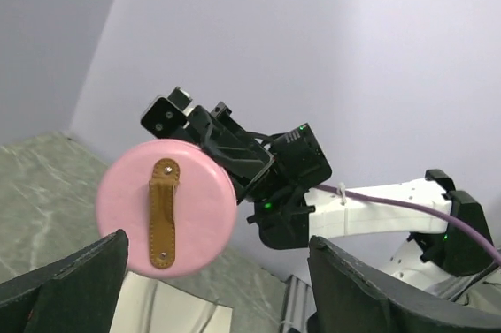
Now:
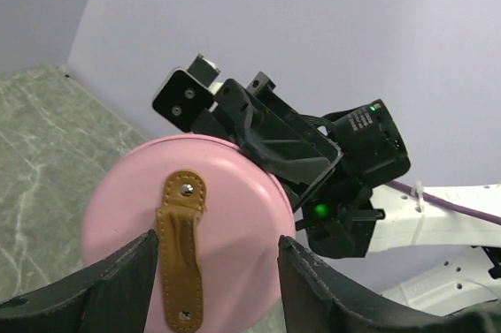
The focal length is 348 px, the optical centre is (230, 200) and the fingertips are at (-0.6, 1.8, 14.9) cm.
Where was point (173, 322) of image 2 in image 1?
[154, 260]
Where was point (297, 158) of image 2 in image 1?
[240, 158]
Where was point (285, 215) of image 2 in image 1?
[229, 192]
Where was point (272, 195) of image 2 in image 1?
[220, 177]
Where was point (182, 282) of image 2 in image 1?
[162, 231]
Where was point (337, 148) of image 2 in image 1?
[270, 155]
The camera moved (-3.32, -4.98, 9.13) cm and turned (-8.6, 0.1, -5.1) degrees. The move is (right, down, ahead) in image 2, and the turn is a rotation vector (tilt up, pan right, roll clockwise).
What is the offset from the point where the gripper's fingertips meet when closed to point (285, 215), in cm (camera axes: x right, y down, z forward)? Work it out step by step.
Match in image 1: (229, 192)
Lens distortion: small
Corrected for the turn = (229, 192) rotated by (8.6, -0.1, 5.1) degrees = (231, 139)
Shift in y = 139 − 215 = -76 px
Pixels from centre = 139 − 200 = -61 px
Depth = (focal length × move down − pixels from centre × move ahead) / shift = (348 × (-4.98) − (-61) × 9.13) / (-76) = (-1733.04 − (-556.93)) / (-76) = -1176.11 / (-76) = 15.5 cm
Right of the camera = (x − centre x) × depth / focal length = (285 − 230) × 15.5 / 348 = 2.4 cm
Down from the camera = (y − centre y) × depth / focal length = (215 − 200) × 15.5 / 348 = 0.7 cm
From the fingertips = (right, down, depth) − fingertips = (2.4, 0.7, 15.5) − (-0.6, 1.8, 14.9) = (3.0, -1.1, 0.6) cm
Between the fingers? maybe
